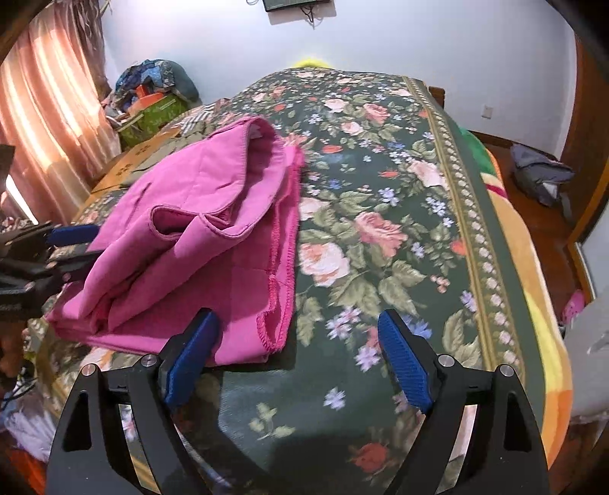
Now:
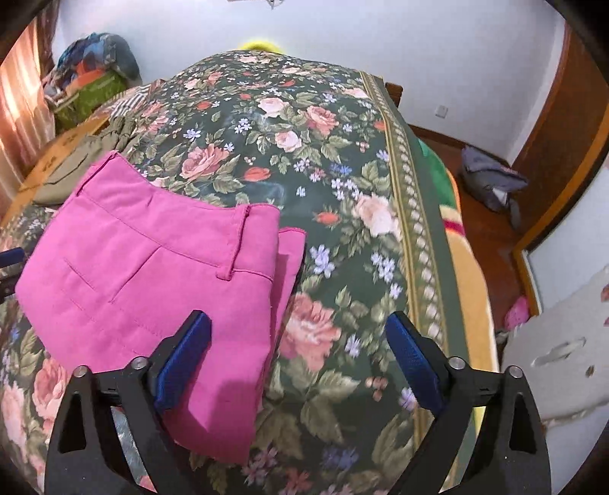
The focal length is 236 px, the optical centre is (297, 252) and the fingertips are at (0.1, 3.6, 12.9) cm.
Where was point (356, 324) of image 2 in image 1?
[419, 236]
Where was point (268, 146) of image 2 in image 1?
[337, 132]
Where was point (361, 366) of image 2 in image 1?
[426, 266]
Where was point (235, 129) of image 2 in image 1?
[309, 121]
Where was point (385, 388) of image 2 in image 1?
[448, 286]
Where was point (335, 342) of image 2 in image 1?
[403, 242]
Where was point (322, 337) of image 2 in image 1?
[393, 236]
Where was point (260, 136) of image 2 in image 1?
[330, 126]
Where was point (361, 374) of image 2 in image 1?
[426, 271]
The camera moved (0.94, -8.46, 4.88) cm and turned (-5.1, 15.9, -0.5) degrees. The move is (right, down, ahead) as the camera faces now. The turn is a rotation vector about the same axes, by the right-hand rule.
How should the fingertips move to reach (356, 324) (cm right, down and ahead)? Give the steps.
In image 1: (419, 236)
Lens distortion: noticeable, but triangulation still works here
Corrected for the turn = (419, 236) rotated by (5.1, -15.9, 0.5) degrees = (346, 218)
Disparity in y = 218 - 324 = -106 px
Pixels from centre = 218 - 252 = -34 px
Depth = (focal length * move down - pixels from centre * move ahead) / disparity = (236 * (-8.46) - (-34) * 4.88) / (-106) = (-1996.56 - (-165.92)) / (-106) = -1830.64 / (-106) = 17.3 cm
Right of the camera: about 4.6 cm
Down from the camera: about 5.6 cm
Offset = (right, down, depth) - fingertips = (4.6, 5.6, 17.3) - (0.1, 3.6, 12.9) = (4.5, 2.0, 4.4) cm
If I closed now, would that point be between the fingertips? no
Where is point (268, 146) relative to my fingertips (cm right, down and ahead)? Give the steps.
In image 1: (337, 132)
Lens distortion: too large to triangulate
Depth: about 25.8 cm
Right of the camera: about -3.5 cm
Down from the camera: about -12.5 cm
Offset = (right, down, depth) - fingertips = (-3.5, -12.5, 25.8) - (0.1, 3.6, 12.9) = (-3.6, -16.1, 12.9) cm
If I closed now, would that point be between the fingertips? no
